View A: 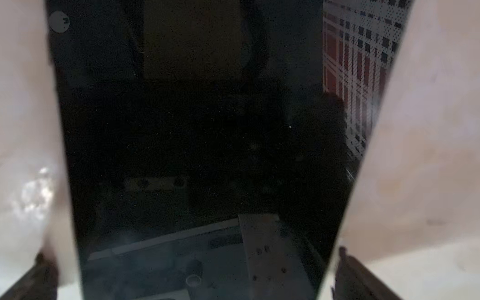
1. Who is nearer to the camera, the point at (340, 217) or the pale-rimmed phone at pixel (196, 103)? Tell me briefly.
The pale-rimmed phone at pixel (196, 103), I think.
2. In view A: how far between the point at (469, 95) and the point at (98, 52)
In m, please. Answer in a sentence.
It's about 0.09 metres.
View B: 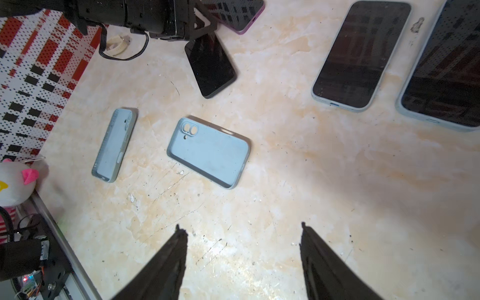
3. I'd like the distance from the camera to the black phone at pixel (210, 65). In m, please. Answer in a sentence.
I'd estimate 0.31 metres.
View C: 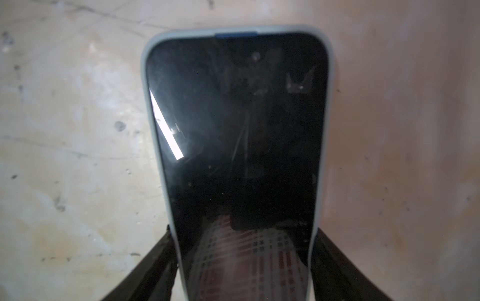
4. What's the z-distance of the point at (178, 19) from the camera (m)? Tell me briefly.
Looks like 0.07 metres.
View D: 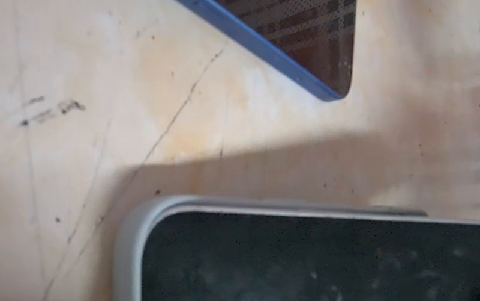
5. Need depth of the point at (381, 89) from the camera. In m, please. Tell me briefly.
0.23 metres.
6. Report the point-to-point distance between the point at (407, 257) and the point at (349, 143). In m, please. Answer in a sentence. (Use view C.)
My estimate is 0.10 metres.
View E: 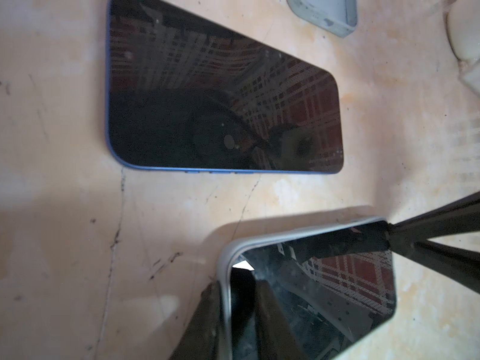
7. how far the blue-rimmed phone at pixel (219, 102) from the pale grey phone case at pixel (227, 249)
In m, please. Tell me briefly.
Looks like 0.07 metres.
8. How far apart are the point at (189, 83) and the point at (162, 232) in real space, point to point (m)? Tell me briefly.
About 0.06 metres, straight-line.
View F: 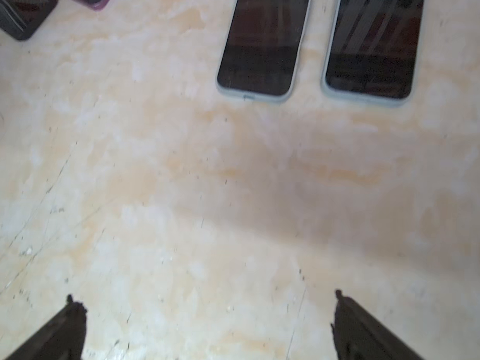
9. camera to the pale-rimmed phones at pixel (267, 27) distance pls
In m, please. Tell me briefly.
0.26 metres, roughly.
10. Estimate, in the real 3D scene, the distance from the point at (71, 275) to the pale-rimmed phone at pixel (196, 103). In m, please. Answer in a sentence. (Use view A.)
It comes to 0.07 metres.
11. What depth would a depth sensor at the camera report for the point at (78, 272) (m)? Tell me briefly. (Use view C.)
Around 0.10 metres.
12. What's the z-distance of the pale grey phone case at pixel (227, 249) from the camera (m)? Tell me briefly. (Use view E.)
About 0.10 metres.
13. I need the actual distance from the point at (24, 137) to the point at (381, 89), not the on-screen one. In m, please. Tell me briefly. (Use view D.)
Somewhere around 0.19 metres.
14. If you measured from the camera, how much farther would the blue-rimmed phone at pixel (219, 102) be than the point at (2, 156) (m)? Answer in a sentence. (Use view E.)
That's about 0.03 metres.
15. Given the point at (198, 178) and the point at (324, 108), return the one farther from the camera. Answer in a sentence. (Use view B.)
It would be the point at (198, 178).
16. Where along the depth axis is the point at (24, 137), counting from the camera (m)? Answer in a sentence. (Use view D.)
I'd say 0.08 metres.
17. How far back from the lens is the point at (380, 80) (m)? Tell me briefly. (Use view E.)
About 0.20 metres from the camera.
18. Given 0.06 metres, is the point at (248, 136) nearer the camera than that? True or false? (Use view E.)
false
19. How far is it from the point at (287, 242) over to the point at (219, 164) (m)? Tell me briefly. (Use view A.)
0.03 metres or so.
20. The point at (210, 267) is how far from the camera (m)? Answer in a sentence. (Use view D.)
I'd say 0.10 metres.
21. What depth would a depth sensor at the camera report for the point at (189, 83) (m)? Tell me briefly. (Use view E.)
Roughly 0.09 metres.
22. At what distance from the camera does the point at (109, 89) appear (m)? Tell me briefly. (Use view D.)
Estimated at 0.10 metres.
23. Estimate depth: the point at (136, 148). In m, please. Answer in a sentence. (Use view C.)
It's about 0.08 metres away.
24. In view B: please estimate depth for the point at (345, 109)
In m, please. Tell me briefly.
Around 0.22 metres.
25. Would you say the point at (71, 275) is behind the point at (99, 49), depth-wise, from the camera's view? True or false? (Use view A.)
true
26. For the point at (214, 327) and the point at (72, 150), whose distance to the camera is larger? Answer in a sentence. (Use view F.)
The point at (72, 150) is the more distant one.
